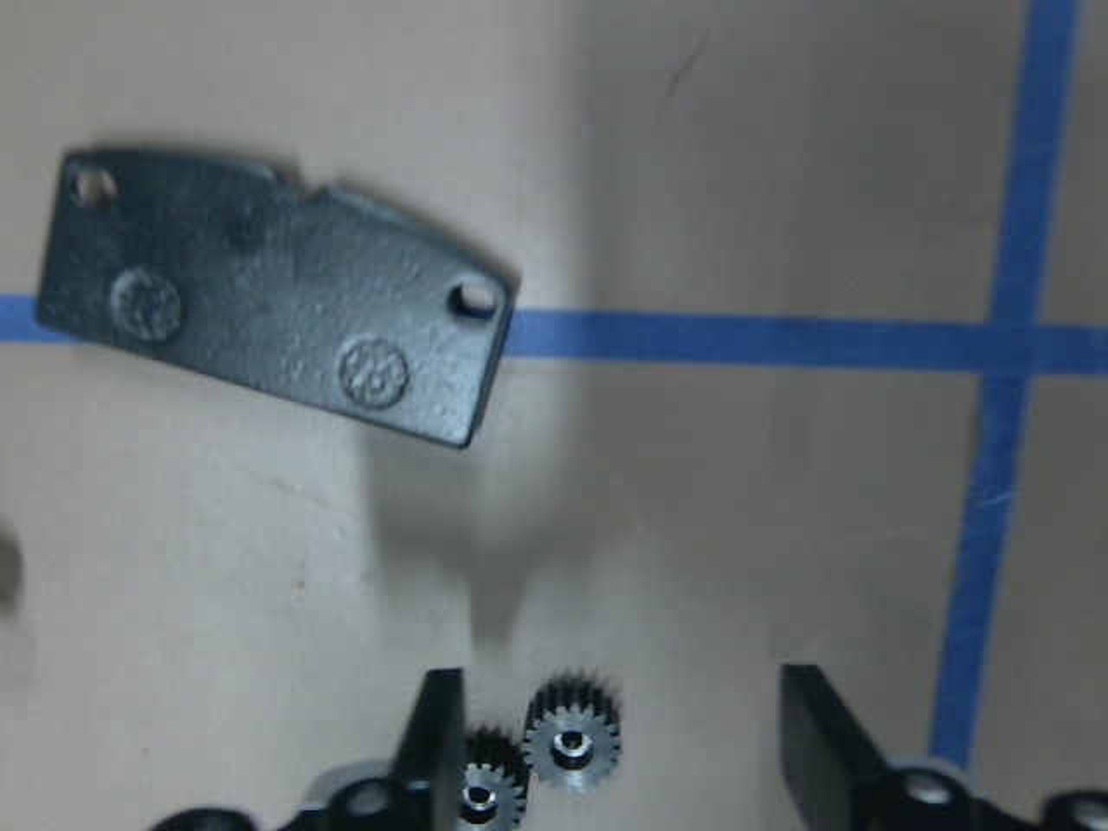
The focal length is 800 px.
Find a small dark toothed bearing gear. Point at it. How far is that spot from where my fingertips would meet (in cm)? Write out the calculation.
Where the fingertips would meet: at (620, 706), depth ≈ 16.0 cm
Small dark toothed bearing gear: at (572, 734), depth ≈ 17.9 cm
Ahead = object depth - fingertip depth = 17.9 - 16.0 = 1.9 cm
Right of the fingertips ≈ -0.9 cm
Down from the fingertips ≈ 1.3 cm
Straight-line distance = sqrt(ahead^2 + right^2 + down^2) = sqrt(1.9^2 + (-0.9)^2 + 1.3^2) = 2.5 cm
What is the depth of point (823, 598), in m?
0.177
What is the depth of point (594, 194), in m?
0.160
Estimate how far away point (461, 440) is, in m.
0.162
